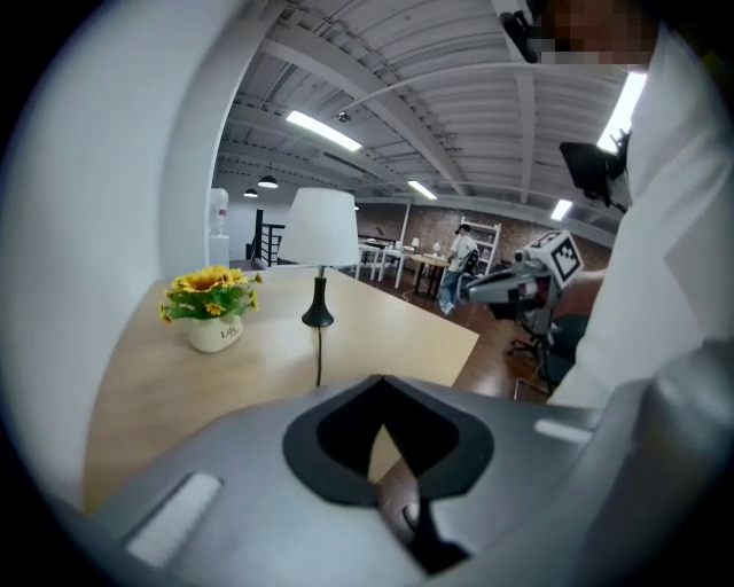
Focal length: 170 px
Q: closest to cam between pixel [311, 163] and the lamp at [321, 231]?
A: The lamp at [321, 231].
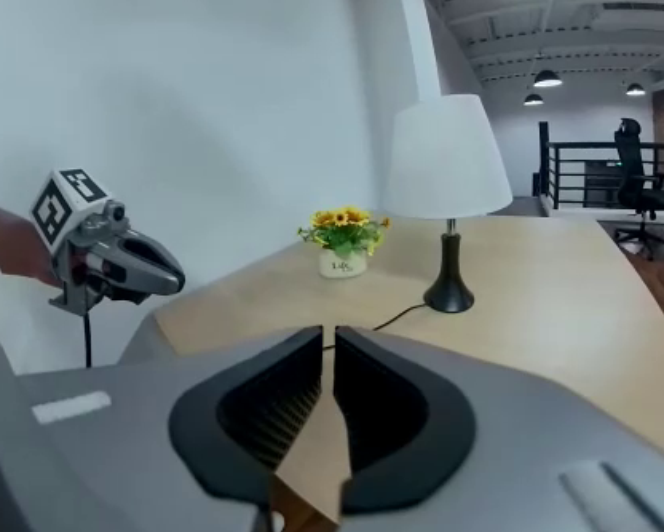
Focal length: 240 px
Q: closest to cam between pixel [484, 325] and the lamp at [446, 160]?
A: The lamp at [446, 160].
